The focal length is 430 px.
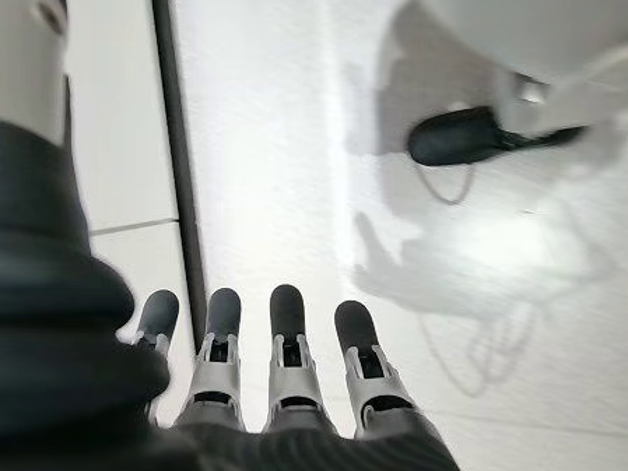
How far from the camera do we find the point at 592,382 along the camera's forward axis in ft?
1.903

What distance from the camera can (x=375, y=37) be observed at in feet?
1.982

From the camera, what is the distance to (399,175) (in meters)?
0.617

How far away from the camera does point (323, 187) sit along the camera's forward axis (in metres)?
0.646

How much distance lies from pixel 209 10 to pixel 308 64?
0.600 feet

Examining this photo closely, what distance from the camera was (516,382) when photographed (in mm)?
598

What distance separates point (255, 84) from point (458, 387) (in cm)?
49.8

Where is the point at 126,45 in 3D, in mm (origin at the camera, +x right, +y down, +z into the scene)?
(-233, -238, 512)

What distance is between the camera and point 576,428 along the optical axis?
0.589 meters

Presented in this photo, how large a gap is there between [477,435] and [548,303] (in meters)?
0.188

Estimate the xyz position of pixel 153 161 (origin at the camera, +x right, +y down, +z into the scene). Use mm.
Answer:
(-215, -100, 557)

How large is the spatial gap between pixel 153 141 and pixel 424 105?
1.173ft

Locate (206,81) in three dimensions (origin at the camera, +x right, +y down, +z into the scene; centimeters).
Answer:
(-16.8, -24.1, 65.9)

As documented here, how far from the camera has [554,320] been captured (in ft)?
1.904

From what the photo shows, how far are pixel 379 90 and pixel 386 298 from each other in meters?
0.284

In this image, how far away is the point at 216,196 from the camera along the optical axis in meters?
0.680

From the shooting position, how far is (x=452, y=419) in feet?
2.052

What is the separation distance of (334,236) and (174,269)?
0.777ft
